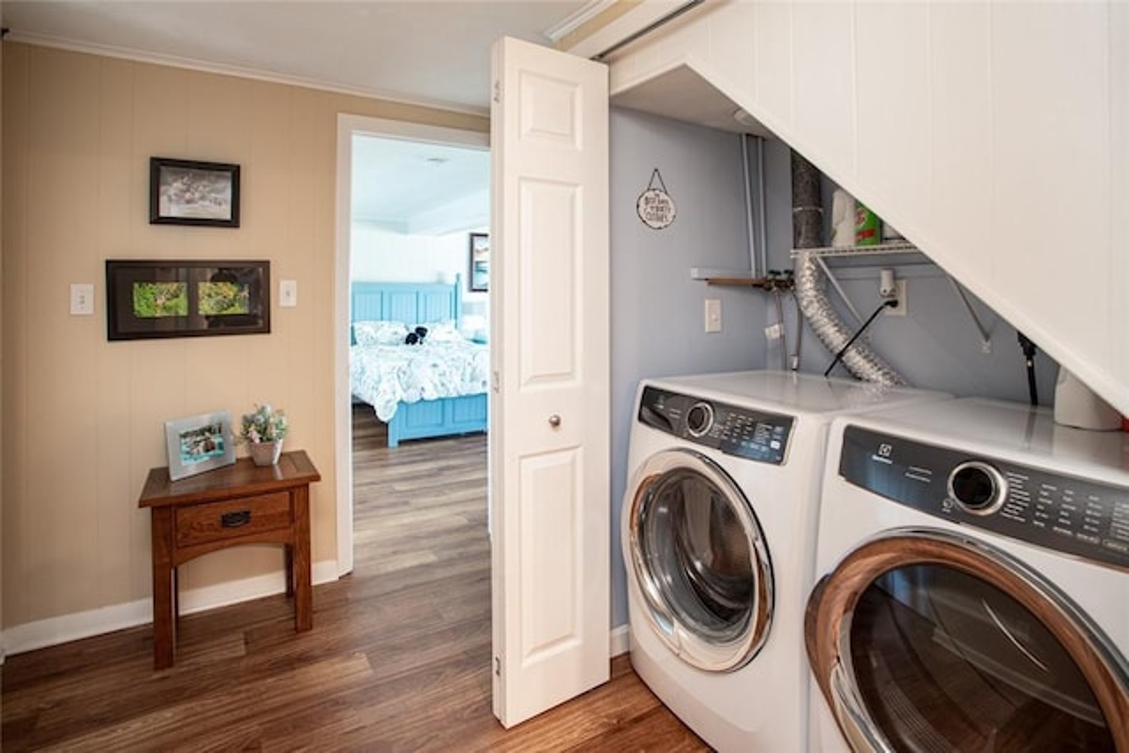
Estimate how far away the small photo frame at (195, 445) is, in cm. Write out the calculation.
Opposite edges: (166, 452), (234, 437)
Real size ≈ 27.8 cm
Size in the image = √((234 − 166)² + (452 − 437)²) = 70 px
Focal length ≈ 600 px
Distance from the camera = focal length × real size / size in the image = 600 × 27.8 / 70 = 238.3 cm
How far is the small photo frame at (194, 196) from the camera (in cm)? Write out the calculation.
Opposite edges: (149, 192), (240, 192)
Real size ≈ 37.0 cm
Size in the image = 240 − 149 = 91 px
Distance from the camera = focal length × real size / size in the image = 600 × 37.0 / 91 = 244.0 cm
